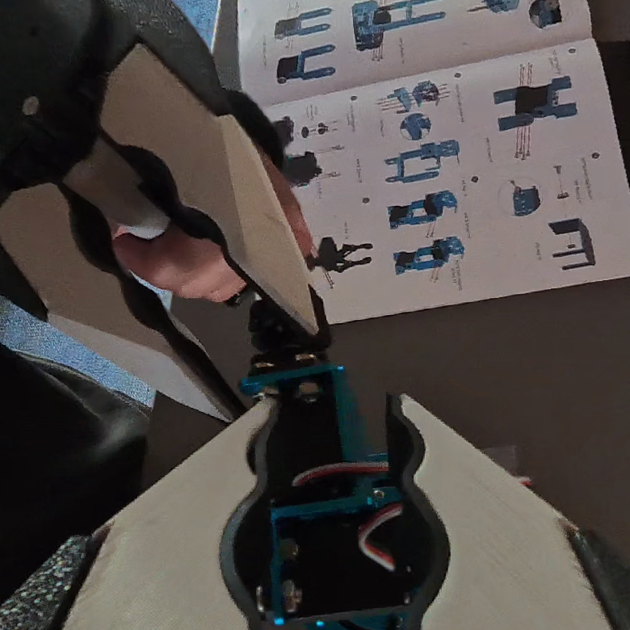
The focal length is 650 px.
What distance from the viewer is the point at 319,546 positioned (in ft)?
0.451

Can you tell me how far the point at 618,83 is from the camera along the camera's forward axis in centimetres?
54.7

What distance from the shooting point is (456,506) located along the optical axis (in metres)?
0.094

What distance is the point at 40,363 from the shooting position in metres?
0.490

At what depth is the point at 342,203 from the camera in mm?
548

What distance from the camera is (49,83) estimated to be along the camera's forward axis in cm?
20.9

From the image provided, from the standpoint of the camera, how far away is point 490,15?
23.39 inches
